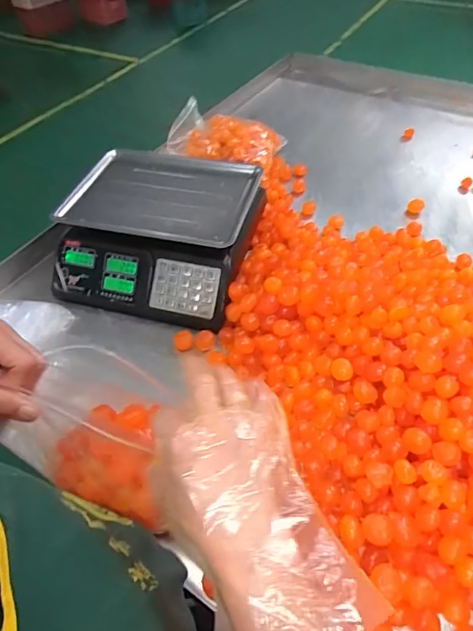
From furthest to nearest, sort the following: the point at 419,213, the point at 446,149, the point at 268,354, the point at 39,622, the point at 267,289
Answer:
the point at 446,149 → the point at 419,213 → the point at 267,289 → the point at 268,354 → the point at 39,622

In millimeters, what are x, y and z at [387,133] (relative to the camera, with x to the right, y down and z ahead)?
(394, -476, 1098)

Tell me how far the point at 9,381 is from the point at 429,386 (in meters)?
0.51

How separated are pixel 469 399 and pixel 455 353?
82 millimetres

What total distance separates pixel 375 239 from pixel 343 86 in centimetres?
71.1

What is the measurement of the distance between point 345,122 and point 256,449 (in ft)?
3.60

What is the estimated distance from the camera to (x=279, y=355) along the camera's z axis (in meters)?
0.67

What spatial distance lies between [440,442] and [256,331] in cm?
30.6

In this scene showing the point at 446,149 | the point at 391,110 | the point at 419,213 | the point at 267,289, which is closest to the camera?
the point at 267,289

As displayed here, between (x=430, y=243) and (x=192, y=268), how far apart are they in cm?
45.6

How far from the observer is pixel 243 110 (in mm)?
1218

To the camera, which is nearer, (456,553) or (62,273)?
(456,553)

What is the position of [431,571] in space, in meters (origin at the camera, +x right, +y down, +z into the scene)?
(0.217, 0.284, 0.468)

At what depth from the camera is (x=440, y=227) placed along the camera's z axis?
34.50 inches

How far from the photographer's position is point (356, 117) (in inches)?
46.06

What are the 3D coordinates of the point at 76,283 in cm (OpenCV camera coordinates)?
(-28.4, -5.7, 74.5)

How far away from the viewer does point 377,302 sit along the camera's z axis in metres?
0.67

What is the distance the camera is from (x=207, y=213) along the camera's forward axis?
0.72 metres

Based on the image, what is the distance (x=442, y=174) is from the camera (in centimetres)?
98.8

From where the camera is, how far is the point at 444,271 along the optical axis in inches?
29.64

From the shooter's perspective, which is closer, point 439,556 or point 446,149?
point 439,556

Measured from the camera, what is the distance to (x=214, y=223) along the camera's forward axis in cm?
69.7

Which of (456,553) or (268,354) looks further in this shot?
(268,354)
